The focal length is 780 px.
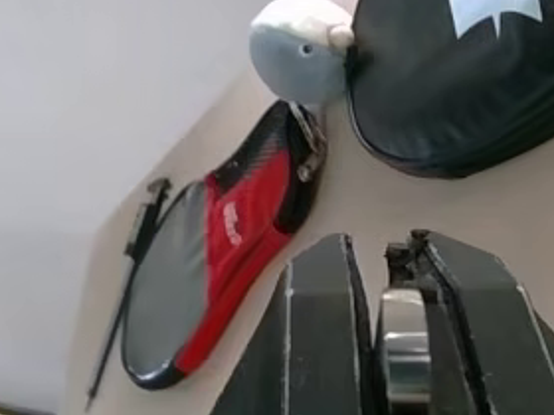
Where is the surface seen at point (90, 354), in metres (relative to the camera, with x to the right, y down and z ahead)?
(-0.186, 0.147, 0.789)

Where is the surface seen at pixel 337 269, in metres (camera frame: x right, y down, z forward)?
(0.007, 0.007, 0.085)

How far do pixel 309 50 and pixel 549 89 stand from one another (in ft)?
0.648

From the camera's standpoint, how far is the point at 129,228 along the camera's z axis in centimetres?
82.3

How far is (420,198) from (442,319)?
353mm

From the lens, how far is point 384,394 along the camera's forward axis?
0.218 ft

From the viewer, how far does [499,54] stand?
1.140ft

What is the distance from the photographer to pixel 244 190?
1.857 feet

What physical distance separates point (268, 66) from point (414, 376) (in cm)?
45.8

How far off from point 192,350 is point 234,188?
122 millimetres

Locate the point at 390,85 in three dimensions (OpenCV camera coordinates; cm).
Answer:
(6.3, -6.7, 42.9)

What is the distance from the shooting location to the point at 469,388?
6.8 cm

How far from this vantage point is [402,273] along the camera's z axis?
0.303ft

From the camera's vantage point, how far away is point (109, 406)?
27.32 inches

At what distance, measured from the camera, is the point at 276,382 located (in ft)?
0.228

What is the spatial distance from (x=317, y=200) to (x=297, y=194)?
1.5 centimetres

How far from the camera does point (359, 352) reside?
0.235ft
